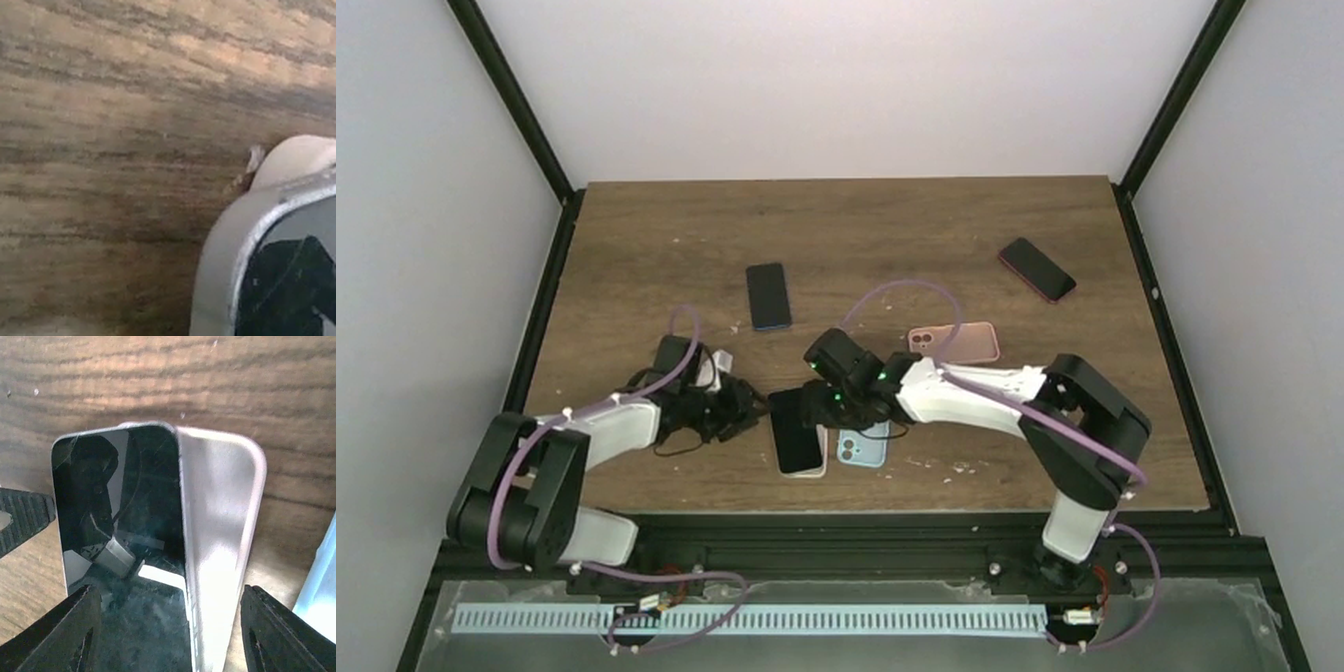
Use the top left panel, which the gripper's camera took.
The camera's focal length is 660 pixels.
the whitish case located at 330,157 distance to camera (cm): 12.0
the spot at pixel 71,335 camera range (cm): 9.9
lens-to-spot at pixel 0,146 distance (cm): 8.3
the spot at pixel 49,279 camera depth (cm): 9.3
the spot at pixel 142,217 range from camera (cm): 10.4
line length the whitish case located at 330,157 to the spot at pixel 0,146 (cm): 6.2
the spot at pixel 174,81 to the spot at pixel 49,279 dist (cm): 3.5
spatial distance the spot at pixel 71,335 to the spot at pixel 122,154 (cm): 2.8
